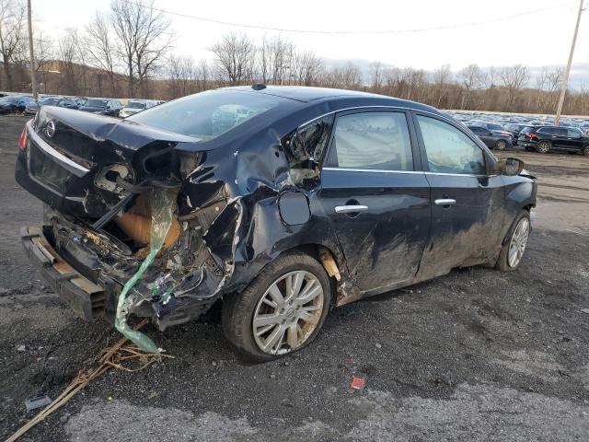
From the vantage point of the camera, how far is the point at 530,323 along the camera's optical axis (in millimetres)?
4055

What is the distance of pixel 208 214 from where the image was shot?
2.61 metres

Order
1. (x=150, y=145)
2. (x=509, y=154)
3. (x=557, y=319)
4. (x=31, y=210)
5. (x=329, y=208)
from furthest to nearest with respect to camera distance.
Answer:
(x=509, y=154), (x=31, y=210), (x=557, y=319), (x=329, y=208), (x=150, y=145)

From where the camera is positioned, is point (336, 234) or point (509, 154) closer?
point (336, 234)

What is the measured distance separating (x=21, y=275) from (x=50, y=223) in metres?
1.00

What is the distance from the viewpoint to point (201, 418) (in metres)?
2.50

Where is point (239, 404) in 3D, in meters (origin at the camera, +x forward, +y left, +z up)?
(2.65, 0.32, -1.07)

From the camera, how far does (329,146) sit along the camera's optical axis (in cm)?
311

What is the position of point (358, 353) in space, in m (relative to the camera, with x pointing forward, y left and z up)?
(3.30, -0.46, -0.96)

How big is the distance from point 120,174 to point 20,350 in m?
1.35

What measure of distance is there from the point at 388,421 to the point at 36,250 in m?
2.51

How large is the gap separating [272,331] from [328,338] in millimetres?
607

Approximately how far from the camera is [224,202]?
8.47 ft

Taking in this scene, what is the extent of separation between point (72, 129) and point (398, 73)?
249 feet

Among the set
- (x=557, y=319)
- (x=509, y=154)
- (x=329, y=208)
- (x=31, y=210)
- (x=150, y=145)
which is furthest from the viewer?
(x=509, y=154)

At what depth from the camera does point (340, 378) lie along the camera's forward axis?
2992mm

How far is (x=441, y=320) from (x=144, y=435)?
260 cm

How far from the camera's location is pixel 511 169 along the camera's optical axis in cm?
456

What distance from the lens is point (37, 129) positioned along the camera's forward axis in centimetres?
312

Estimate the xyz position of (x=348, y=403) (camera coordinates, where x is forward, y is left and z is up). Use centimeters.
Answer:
(274, -32, -110)

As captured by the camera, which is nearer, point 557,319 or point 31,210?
point 557,319

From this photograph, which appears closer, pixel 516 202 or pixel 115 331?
pixel 115 331

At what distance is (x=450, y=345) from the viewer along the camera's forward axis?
11.6 feet
